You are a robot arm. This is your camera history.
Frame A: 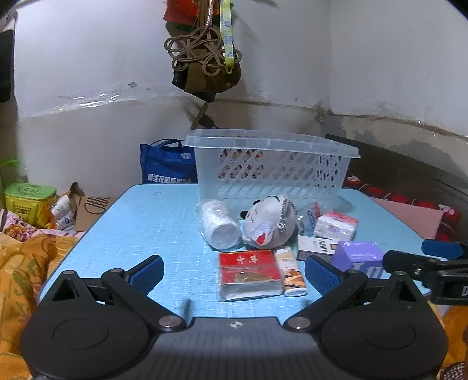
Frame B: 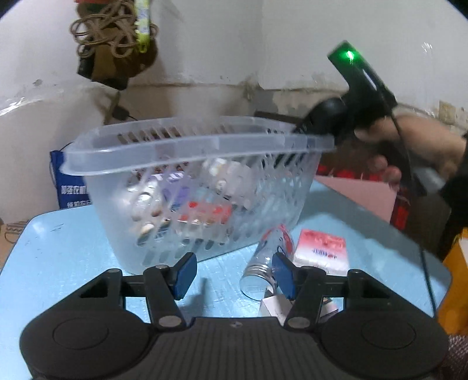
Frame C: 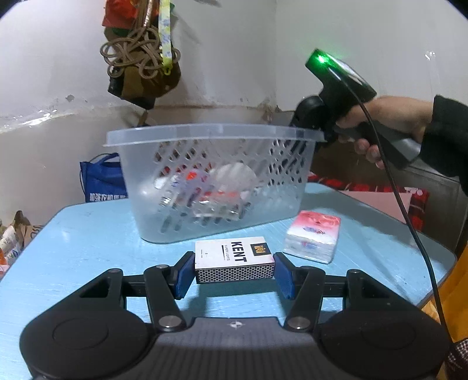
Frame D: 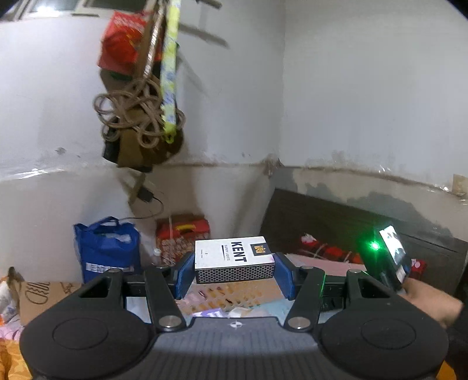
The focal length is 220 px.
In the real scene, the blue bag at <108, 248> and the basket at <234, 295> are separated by 20.4 inches, point to point.
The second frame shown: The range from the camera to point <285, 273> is 4.5 inches.
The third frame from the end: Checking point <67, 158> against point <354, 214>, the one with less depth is point <67, 158>.
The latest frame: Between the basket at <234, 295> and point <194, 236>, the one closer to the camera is the basket at <234, 295>.
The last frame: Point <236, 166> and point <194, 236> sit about 16.5 inches from each other.
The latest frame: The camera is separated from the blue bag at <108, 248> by 25.5 inches.
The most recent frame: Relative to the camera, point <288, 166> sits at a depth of 49.7 inches.
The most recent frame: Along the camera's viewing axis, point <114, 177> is 29.1 inches out.
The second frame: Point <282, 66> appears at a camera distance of 39.8 inches.
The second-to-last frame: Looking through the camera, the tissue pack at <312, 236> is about 7.8 inches away.
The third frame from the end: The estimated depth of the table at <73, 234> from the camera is 9.0 inches.
